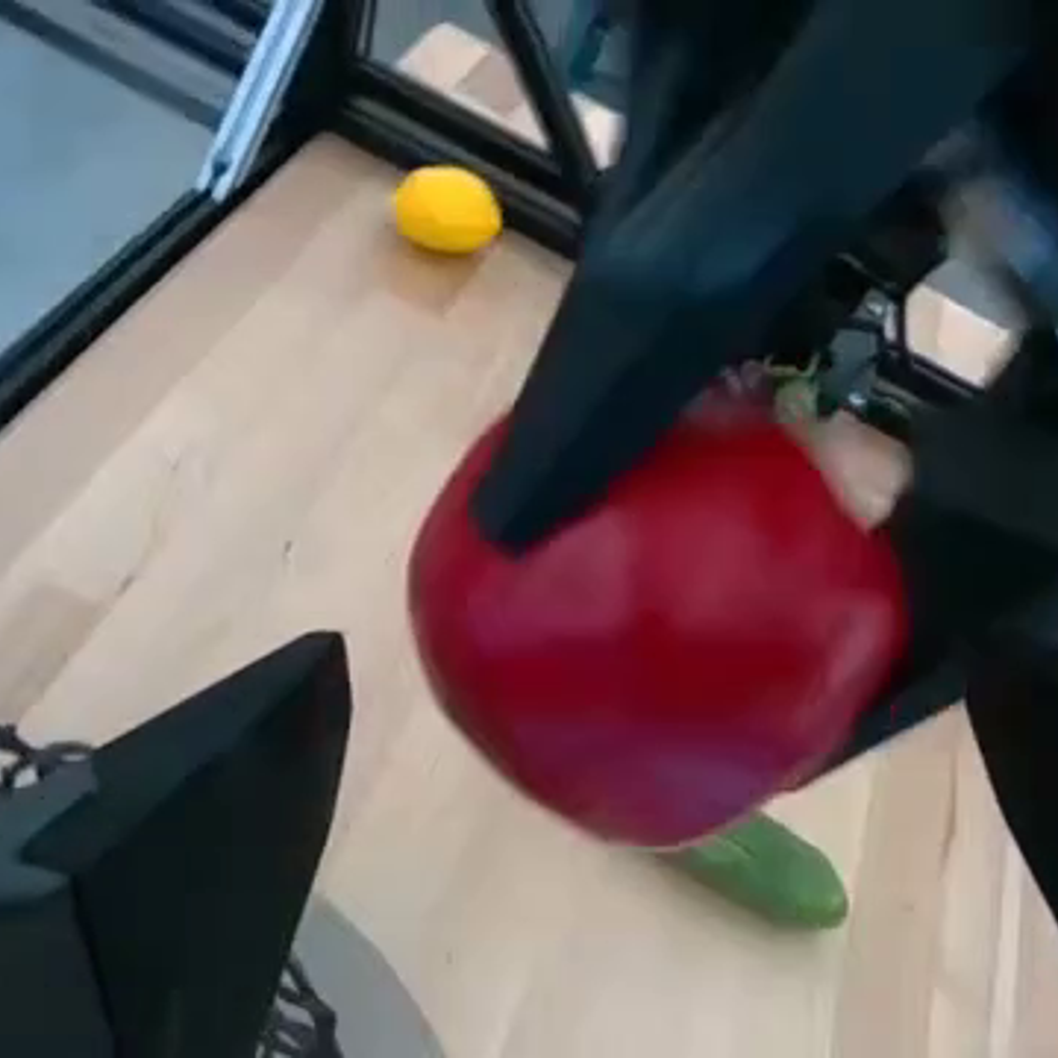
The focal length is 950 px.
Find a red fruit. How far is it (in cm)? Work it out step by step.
Position in the image: (662, 656)
Opposite edges: (492, 759), (800, 451)
Apparent size = sqrt((800 - 492)^2 + (759 - 451)^2) = 436 px
Physical size ≈ 5.7 cm
Depth = focal length * physical size / apparent size = 950 * 5.7 / 436 = 12.4 cm
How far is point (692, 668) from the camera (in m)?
0.114
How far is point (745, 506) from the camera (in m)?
0.117
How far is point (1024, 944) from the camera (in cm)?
48.5
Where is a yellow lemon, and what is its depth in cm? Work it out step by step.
Position in the image: (448, 210)
Opposite edges: (395, 210), (498, 210)
Apparent size = 498 - 395 = 103 px
Physical size ≈ 6.4 cm
Depth = focal length * physical size / apparent size = 950 * 6.4 / 103 = 59.0 cm
